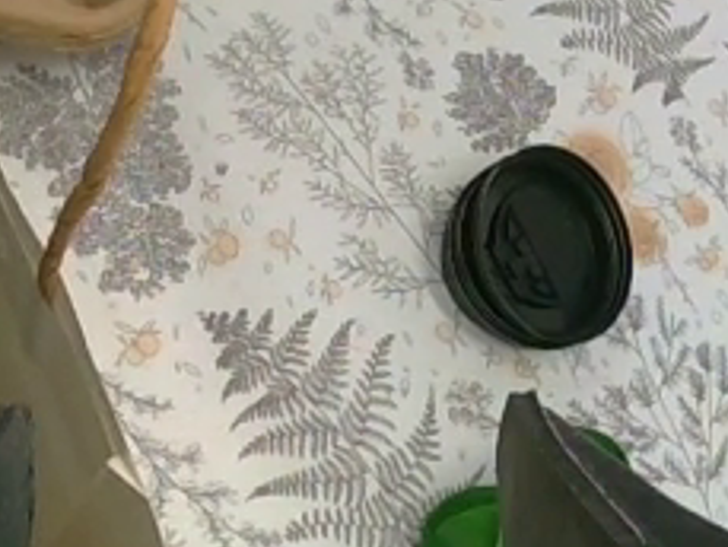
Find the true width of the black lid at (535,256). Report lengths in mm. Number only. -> 93
